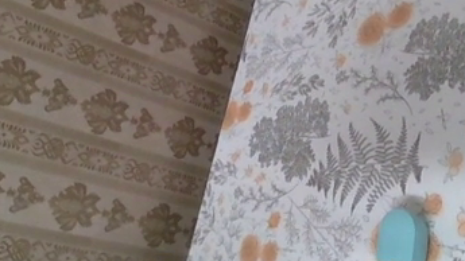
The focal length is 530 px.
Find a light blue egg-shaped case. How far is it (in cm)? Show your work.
Location: (403, 233)
Edges: (378, 234), (428, 241)
Apparent size = √((428 - 378)² + (241 - 234)²) = 50 px
Real size ≈ 4.3 cm
Depth = focal length · real size / apparent size = 530 · 4.3 / 50 = 45.6 cm
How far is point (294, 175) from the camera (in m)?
0.63
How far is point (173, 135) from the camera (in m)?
0.84
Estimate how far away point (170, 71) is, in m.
0.84
